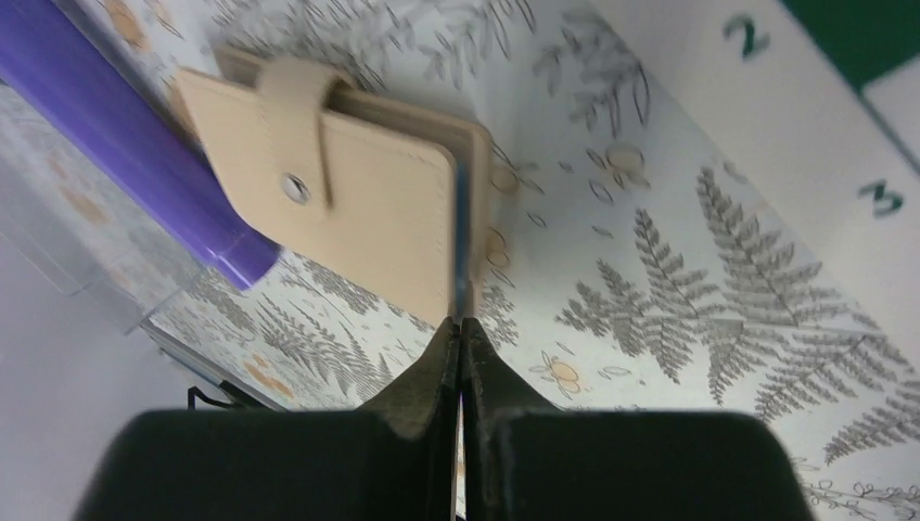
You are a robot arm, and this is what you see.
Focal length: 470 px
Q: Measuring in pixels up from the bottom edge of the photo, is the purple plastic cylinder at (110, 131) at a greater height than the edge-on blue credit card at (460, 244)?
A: Yes.
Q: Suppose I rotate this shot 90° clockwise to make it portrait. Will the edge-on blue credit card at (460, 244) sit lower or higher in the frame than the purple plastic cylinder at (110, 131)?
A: Lower.
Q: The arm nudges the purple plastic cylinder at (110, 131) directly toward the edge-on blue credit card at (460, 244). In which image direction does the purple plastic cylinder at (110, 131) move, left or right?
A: Right.
